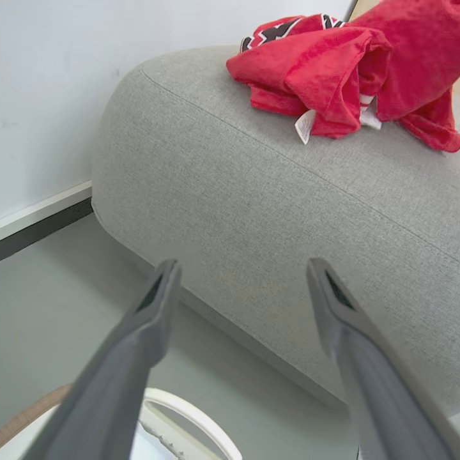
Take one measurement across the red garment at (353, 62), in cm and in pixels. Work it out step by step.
True size ≈ 21.1 cm
Edges: (241, 49), (459, 75)
Size in the image = sqrt((459 - 241)^2 + (75 - 49)^2) = 220 px
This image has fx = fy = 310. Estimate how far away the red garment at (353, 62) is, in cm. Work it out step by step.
Depth = focal length * true size / size in the image = 310 * 21.1 / 220 = 29.7 cm
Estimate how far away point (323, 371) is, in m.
0.37
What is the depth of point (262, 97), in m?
0.31
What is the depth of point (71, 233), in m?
0.56
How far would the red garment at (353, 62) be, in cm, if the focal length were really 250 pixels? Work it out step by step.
Depth = focal length * true size / size in the image = 250 * 21.1 / 220 = 24.0 cm
